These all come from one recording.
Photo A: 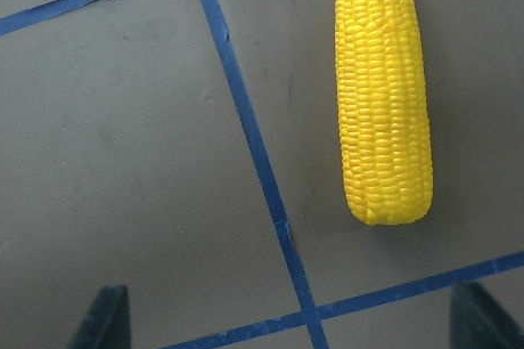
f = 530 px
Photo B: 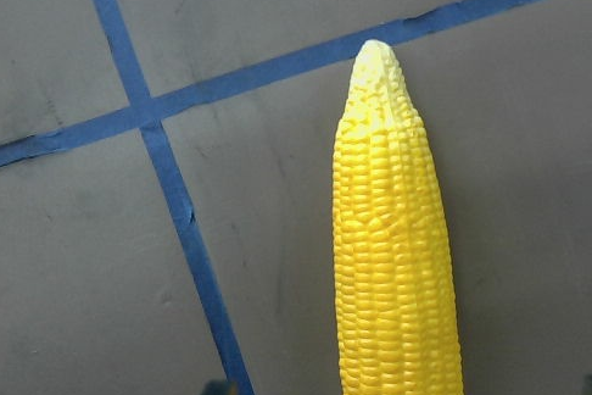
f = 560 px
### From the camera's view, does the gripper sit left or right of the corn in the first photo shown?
left

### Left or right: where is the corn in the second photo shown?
right

